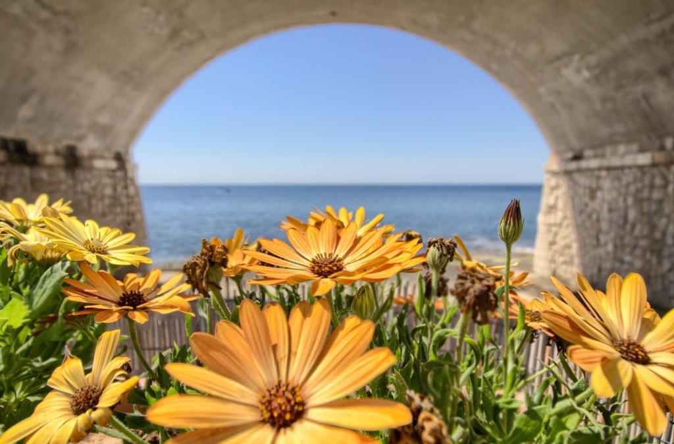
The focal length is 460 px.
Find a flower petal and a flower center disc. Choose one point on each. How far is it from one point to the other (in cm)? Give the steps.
Flower petal: pixel (201, 412), depth ≈ 11.9 cm
Flower center disc: pixel (282, 405), depth ≈ 13.4 cm
Offset across the image ≈ 1.9 cm
Depth offset = 13.4 − 11.9 = 1.5 cm
Distance = √(offset across the image² + depth offset²) = √(1.9² + 1.5²) = 2.4 cm
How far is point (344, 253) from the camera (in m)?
0.185
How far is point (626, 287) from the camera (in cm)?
15.8
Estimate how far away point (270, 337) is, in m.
0.144
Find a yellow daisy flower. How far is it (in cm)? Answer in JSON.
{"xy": [280, 381], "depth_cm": 14.0}
